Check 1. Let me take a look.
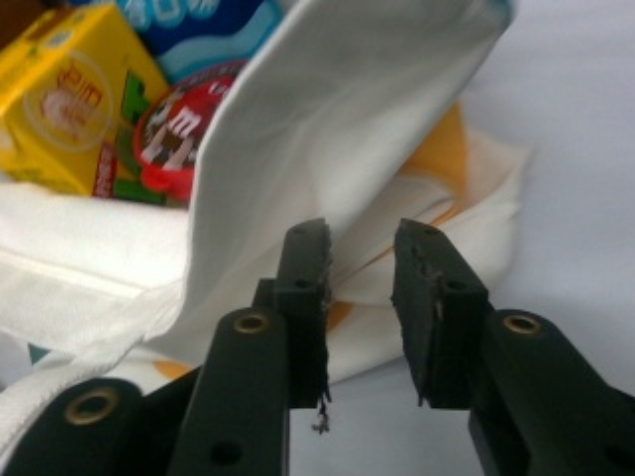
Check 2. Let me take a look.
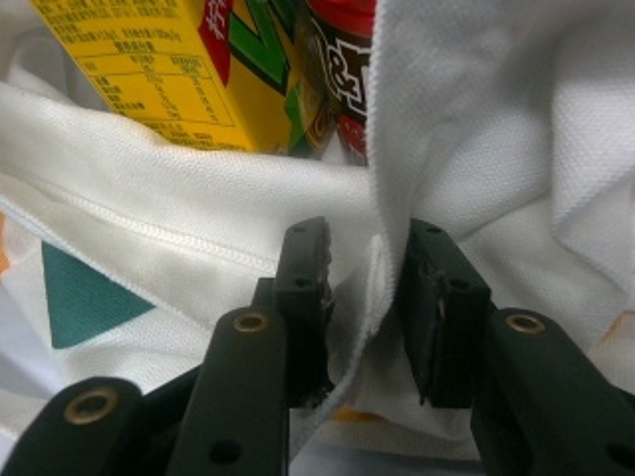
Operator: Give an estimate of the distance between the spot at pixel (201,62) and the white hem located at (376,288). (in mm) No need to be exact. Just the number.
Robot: 61
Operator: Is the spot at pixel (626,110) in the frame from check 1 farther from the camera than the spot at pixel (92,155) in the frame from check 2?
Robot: Yes.
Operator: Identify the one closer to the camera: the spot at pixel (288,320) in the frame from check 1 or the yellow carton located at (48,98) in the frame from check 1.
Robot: spot at pixel (288,320) in the frame from check 1
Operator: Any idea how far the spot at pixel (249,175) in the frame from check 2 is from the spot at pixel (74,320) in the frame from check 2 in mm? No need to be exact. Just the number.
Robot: 62
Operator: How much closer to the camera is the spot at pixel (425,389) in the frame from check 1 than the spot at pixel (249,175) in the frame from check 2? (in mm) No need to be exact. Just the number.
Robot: 29
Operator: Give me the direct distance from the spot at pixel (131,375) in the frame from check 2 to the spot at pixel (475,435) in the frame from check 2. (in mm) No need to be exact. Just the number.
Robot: 76
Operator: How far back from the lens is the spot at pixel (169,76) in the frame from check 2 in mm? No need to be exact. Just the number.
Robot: 97
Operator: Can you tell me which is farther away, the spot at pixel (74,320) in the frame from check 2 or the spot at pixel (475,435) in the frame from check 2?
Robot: spot at pixel (74,320) in the frame from check 2
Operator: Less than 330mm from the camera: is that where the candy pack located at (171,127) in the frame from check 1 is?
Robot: Yes.
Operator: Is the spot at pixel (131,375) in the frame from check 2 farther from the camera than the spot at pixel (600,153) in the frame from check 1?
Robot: No.
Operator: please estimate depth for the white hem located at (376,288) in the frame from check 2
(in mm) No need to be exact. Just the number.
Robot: 85
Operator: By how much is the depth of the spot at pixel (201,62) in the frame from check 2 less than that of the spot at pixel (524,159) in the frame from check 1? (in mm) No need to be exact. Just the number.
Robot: 108
